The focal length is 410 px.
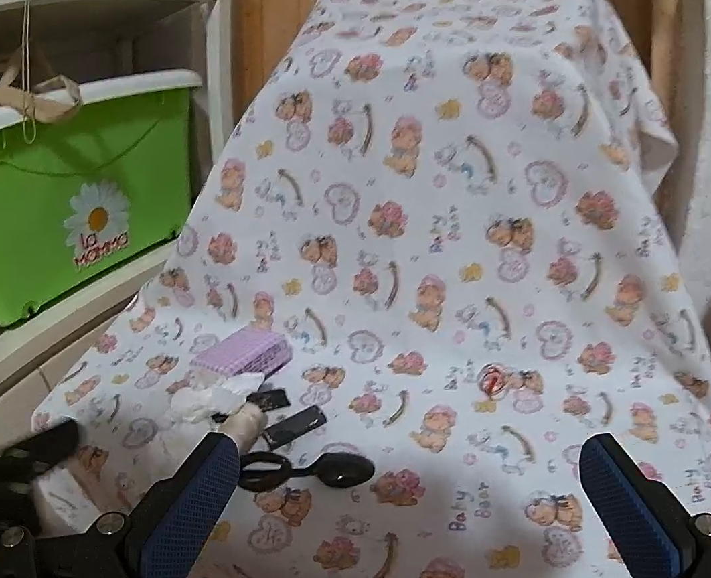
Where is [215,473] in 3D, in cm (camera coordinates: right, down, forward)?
(-3.7, 4.5, 9.2)

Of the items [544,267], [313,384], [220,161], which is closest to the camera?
[544,267]

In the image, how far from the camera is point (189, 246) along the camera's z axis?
38.9 cm

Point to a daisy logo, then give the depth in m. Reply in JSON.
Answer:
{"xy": [98, 218], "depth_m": 0.504}

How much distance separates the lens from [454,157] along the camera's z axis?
0.301m

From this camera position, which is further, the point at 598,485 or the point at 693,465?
the point at 693,465

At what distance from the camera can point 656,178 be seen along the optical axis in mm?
398

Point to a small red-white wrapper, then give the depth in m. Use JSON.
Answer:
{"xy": [493, 383], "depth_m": 0.320}

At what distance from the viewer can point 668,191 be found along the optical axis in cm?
40.5

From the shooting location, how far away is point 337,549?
0.196 m

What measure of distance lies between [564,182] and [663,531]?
0.275m

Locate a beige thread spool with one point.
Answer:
(247, 423)

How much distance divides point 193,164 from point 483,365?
0.620m

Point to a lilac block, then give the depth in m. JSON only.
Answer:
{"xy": [242, 353], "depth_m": 0.327}

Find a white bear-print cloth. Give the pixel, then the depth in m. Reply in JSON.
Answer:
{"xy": [478, 241], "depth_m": 0.318}

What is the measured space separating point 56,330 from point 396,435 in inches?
17.62

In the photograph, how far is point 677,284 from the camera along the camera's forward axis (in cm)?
24.5

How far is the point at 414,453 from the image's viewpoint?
0.855 feet

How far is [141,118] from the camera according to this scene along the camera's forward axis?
1.681 feet

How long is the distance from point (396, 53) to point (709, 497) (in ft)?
1.344

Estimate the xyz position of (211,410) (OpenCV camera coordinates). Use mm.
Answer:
(-109, 88, 284)

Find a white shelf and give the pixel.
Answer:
(76, 0)

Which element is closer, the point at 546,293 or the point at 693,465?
the point at 693,465
